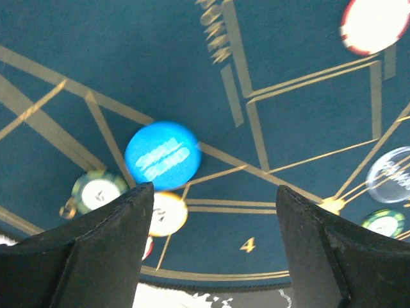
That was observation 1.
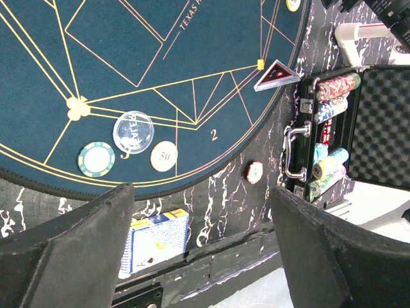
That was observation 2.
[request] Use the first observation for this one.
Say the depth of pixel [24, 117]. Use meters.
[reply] 0.182 meters
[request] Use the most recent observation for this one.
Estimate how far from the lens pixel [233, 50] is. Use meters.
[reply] 0.397 meters
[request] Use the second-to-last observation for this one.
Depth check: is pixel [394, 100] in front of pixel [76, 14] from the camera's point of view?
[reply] no
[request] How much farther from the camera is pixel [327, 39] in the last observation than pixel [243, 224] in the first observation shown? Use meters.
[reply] 0.347 meters
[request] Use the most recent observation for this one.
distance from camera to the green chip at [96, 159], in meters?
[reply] 0.299 meters
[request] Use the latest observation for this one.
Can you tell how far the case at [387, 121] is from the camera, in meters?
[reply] 0.659 meters
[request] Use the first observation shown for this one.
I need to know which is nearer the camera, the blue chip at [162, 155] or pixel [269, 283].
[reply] the blue chip at [162, 155]
